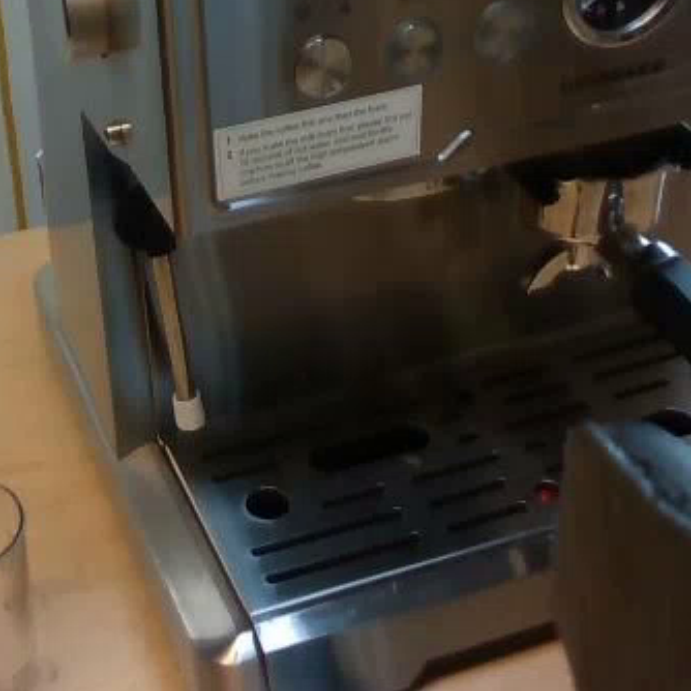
From the lens, the round metal knob at x=321, y=58 is about 371 mm away.
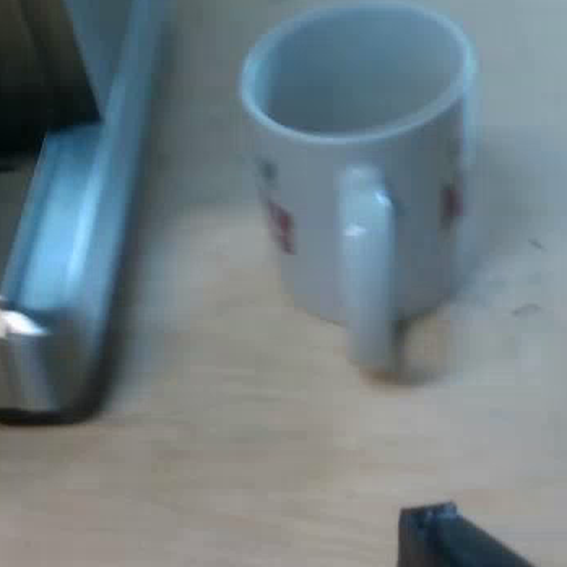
From the lens, the white mug is about 404 mm away.
